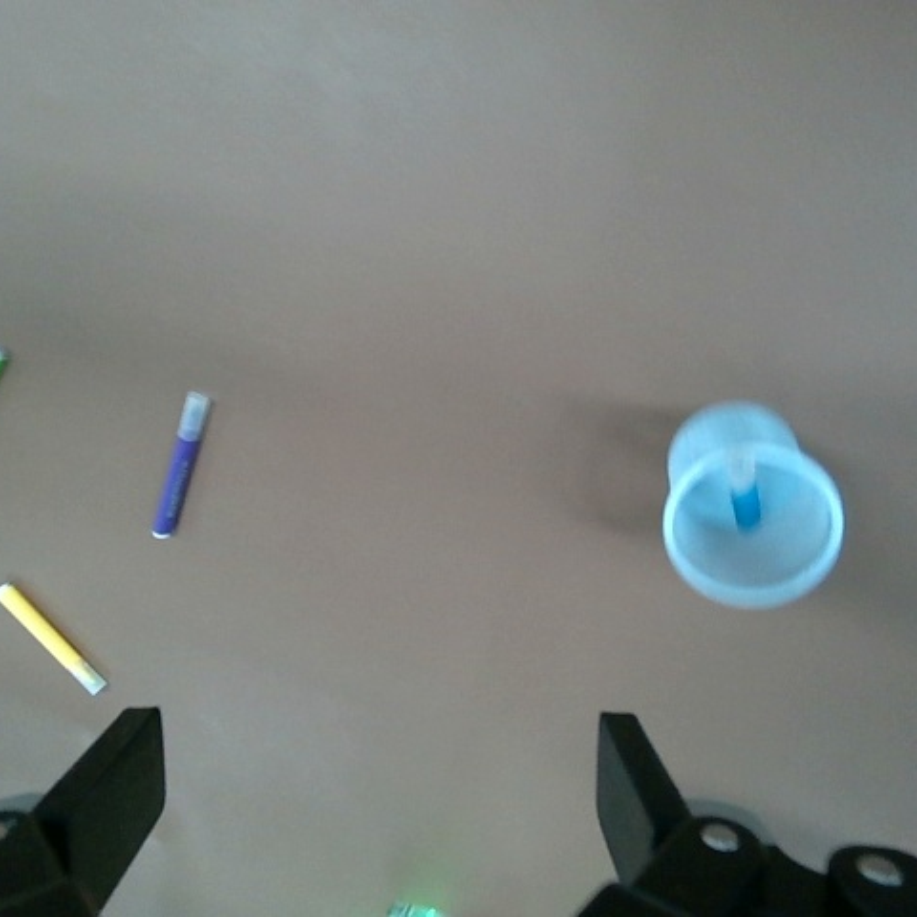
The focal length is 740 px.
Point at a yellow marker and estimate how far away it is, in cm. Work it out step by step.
Pixel: (8, 597)
Edges: (1, 587), (101, 690)
Apparent span = sqrt((101 - 1)**2 + (690 - 587)**2) = 144 px
Real span ~ 13.2 cm
Depth = focal length * real span / apparent span = 740 * 13.2 / 144 = 67.8 cm
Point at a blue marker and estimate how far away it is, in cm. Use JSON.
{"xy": [195, 409], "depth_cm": 56.1}
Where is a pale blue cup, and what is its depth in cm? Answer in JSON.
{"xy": [751, 526], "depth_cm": 47.4}
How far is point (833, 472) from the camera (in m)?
0.464
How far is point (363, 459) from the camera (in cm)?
54.5
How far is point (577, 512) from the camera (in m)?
0.517
